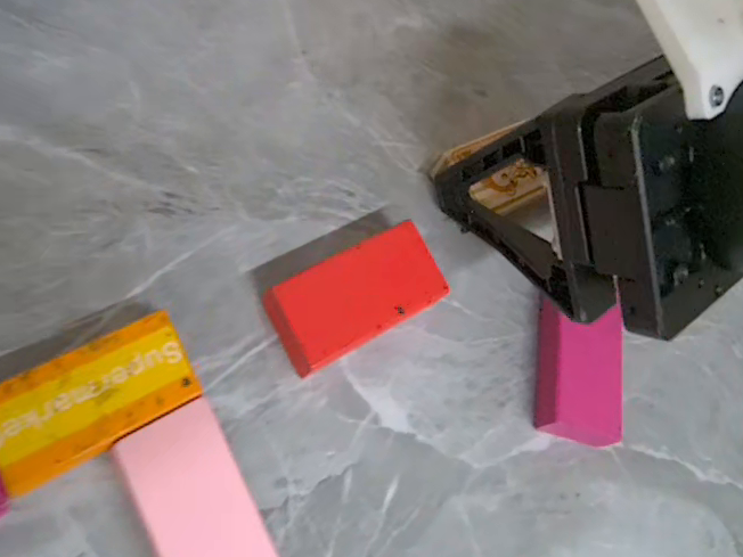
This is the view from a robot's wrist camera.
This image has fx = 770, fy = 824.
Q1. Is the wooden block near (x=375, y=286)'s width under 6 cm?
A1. Yes.

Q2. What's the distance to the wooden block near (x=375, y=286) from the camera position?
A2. I'd estimate 26.7 cm.

